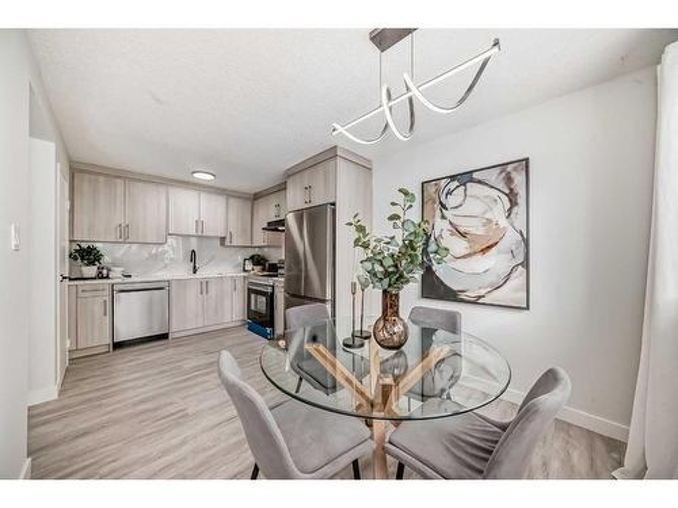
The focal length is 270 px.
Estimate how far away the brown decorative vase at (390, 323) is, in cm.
146.8
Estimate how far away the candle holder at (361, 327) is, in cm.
175.6
